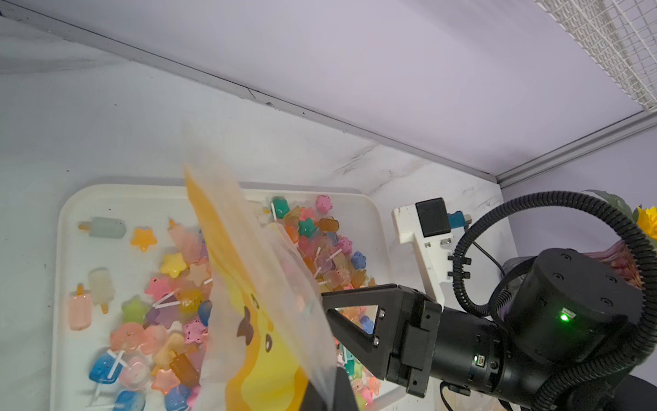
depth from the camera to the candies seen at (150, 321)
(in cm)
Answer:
I'd estimate 27.2 centimetres.
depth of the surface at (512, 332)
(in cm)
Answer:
I'd estimate 22.2 centimetres.
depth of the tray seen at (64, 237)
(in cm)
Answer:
I'd estimate 26.2 centimetres.
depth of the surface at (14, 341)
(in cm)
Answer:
I'd estimate 22.9 centimetres.
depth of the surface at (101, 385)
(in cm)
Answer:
I'd estimate 24.5 centimetres.
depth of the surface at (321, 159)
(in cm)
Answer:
I'd estimate 46.2 centimetres.
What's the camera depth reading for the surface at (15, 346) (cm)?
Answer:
22.9 centimetres from the camera.
